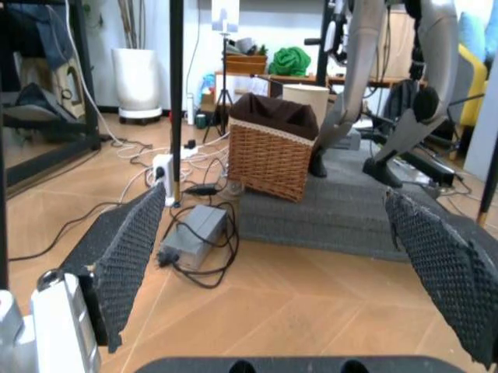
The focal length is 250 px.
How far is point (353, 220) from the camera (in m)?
0.862
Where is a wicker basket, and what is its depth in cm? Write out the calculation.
Pixel: (268, 159)
Edge pixels: (229, 150), (307, 171)
Size in pixels = √((307 - 229)² + (171 - 150)²) = 81 px
Actual size ≈ 28.7 cm
Depth = focal length × actual size / size in pixels = 250 × 28.7 / 81 = 88.6 cm
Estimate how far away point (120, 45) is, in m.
2.527
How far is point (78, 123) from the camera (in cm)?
167.3
